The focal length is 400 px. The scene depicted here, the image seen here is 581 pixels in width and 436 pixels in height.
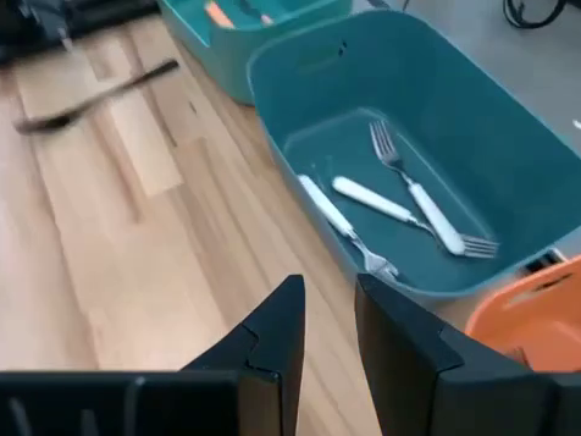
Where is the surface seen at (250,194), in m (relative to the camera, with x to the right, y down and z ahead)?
(-0.042, -0.025, 0.422)

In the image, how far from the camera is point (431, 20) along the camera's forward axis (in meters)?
1.960

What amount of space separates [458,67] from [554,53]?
75.63 inches

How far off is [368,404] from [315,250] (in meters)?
0.143

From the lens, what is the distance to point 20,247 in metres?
0.394

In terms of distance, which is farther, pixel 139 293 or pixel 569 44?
pixel 569 44

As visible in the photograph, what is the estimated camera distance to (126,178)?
43.4 cm

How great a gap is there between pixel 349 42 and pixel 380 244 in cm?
20.6

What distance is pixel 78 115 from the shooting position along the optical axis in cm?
48.4

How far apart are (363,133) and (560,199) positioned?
0.703 ft

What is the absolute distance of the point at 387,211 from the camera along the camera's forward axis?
0.401 metres

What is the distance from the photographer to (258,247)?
1.282 feet

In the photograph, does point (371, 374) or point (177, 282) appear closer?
point (371, 374)

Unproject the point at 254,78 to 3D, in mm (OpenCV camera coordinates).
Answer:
(-32, -124, 353)

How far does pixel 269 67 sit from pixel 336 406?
30.2 centimetres

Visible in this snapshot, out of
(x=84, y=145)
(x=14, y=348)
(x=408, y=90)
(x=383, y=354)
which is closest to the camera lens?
(x=383, y=354)

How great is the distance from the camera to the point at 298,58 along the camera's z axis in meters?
0.385

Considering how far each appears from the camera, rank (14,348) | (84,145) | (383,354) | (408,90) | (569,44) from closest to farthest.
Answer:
(383,354) → (14,348) → (408,90) → (84,145) → (569,44)

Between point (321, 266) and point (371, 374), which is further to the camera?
point (321, 266)

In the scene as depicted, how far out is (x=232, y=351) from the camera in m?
0.064

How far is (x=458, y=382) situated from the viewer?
55 mm

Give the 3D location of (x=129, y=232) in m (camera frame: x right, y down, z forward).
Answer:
(-0.162, 0.015, 0.401)

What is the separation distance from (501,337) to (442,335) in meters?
0.318
